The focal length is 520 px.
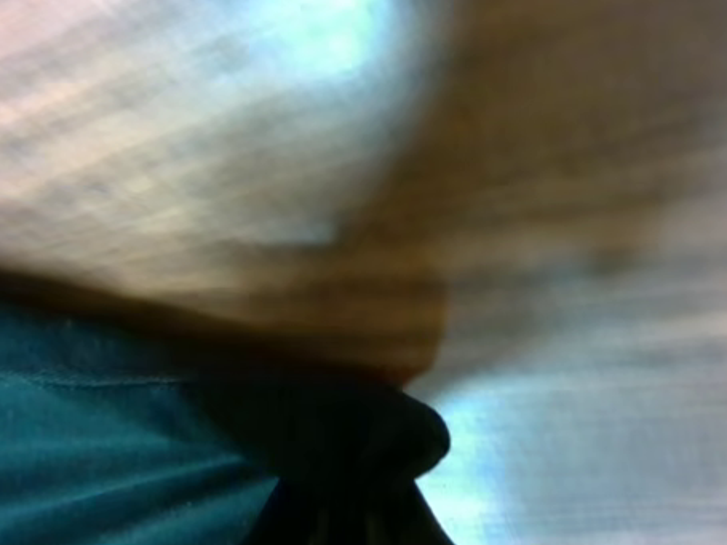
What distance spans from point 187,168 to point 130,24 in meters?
0.020

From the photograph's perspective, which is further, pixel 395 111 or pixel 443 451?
pixel 443 451

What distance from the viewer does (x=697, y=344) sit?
7.9 cm

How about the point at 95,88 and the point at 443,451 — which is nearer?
the point at 95,88

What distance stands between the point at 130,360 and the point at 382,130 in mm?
60

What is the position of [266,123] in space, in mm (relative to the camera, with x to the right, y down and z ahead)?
(-13, -20, 69)

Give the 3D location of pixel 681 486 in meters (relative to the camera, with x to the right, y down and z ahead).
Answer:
(0.059, 0.039, 0.097)

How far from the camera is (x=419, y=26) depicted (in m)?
0.060

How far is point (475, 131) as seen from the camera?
2.59 inches

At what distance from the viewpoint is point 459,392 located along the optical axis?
0.299 feet

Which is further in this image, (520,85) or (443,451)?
(443,451)

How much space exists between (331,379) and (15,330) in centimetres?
5.8

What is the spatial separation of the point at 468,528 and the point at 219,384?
6.3 centimetres

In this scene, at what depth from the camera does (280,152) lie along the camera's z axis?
0.231 feet

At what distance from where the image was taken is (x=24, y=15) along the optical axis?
64 millimetres

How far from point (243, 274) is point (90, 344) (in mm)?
33

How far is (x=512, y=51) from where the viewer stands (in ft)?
0.198

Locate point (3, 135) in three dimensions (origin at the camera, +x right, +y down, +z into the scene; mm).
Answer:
(-53, -20, 74)

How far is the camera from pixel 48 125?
0.238ft

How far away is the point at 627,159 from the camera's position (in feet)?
0.215
